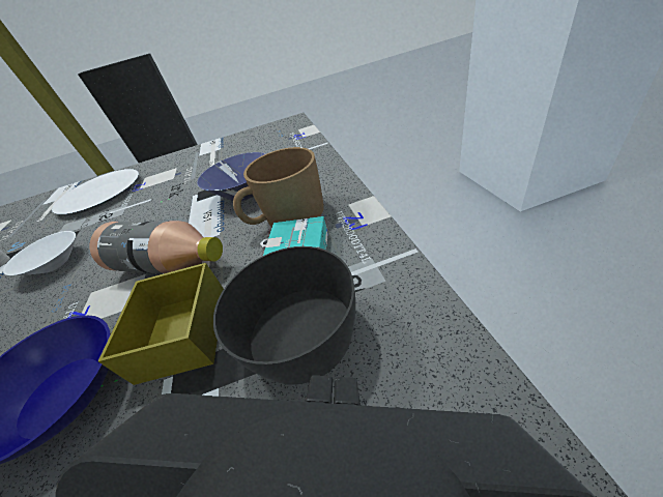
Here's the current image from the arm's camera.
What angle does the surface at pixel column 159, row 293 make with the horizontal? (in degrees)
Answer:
90
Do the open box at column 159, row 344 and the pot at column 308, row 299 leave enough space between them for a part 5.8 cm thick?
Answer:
No
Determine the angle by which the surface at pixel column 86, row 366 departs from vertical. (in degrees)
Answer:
88
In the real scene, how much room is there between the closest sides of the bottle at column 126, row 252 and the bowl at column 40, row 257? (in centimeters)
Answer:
11.1
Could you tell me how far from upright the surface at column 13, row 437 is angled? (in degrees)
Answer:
56
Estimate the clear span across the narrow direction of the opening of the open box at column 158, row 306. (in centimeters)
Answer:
7.5
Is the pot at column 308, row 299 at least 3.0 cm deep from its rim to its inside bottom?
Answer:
Yes
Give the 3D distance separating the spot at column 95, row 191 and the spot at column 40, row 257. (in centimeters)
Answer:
25.4
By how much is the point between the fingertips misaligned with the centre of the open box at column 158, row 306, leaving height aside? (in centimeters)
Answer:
22.0
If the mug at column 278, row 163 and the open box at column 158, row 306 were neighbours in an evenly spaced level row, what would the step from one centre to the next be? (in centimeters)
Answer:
22.4
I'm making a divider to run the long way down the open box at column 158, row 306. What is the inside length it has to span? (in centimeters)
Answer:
9.1
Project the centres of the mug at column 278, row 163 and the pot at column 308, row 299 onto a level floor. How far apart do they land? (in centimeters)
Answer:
21.5
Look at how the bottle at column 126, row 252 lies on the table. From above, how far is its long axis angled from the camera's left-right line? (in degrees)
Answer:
15
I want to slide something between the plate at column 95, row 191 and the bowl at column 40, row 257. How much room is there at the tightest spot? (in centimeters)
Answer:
10.4
